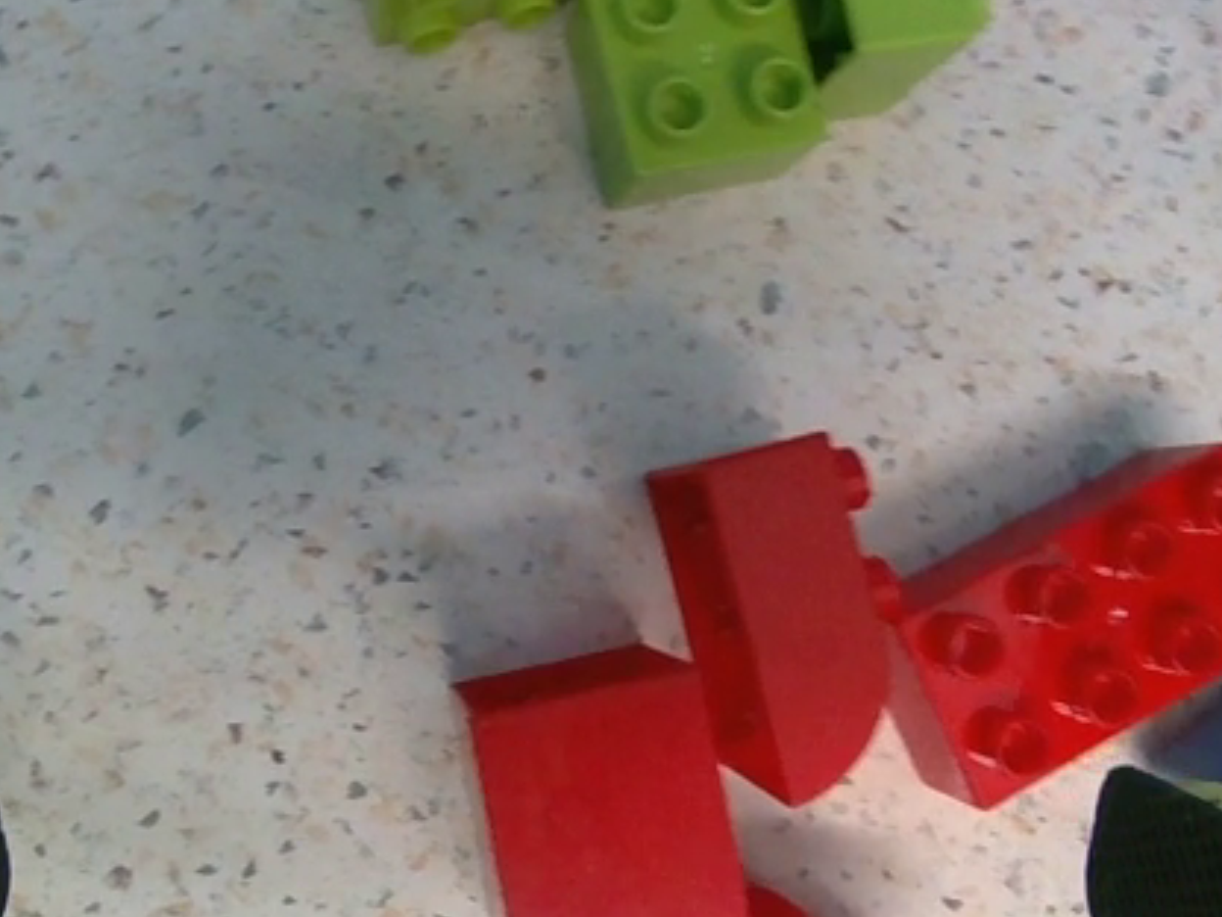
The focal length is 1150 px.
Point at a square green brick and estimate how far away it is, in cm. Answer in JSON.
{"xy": [691, 66], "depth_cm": 17.1}
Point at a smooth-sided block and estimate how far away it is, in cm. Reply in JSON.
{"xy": [594, 748], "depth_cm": 14.7}
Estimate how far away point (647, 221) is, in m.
0.188
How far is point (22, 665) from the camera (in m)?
0.167
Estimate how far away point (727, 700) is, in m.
0.168
